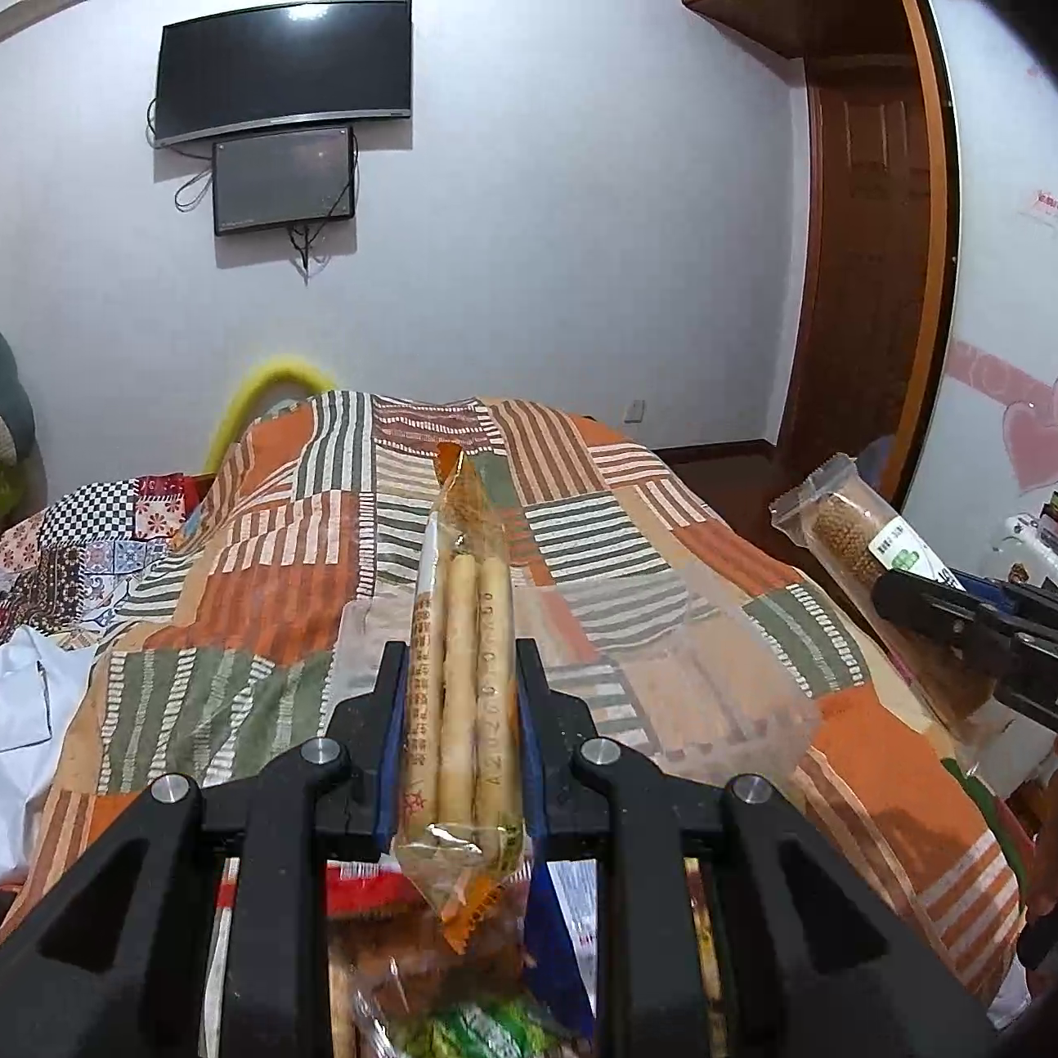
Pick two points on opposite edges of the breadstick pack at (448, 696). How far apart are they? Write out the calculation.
True size ≈ 2.2 cm
Opposite edges: (406, 693), (516, 703)
Size in the image = √((516 − 406)² + (703 − 693)²) = 110 px
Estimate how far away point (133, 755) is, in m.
0.271
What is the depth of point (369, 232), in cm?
125.6
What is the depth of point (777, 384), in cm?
196.3
